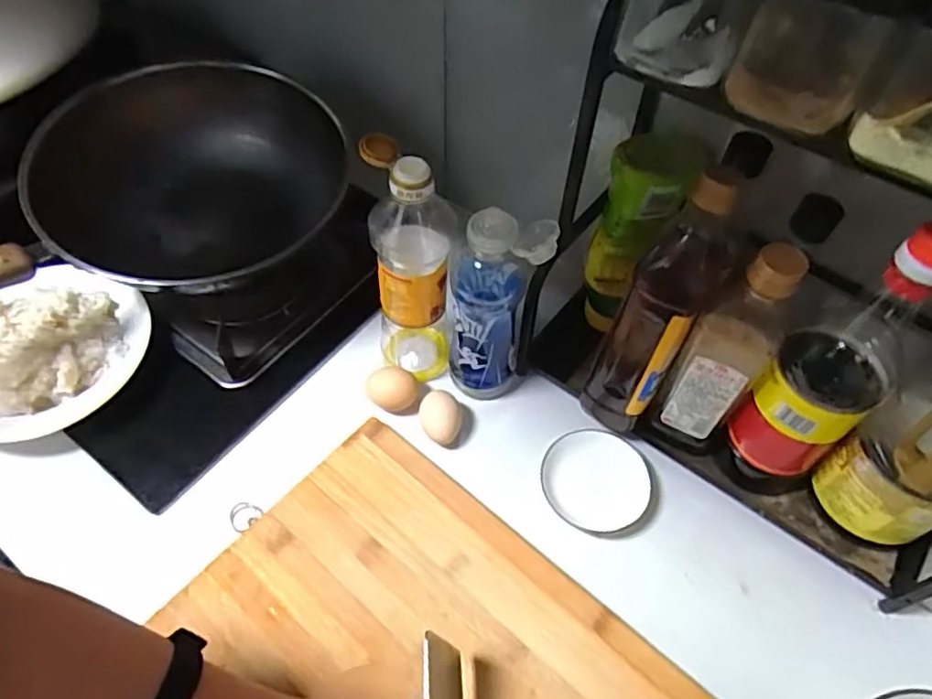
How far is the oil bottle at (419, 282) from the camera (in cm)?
57.5
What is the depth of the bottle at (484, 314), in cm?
57.9
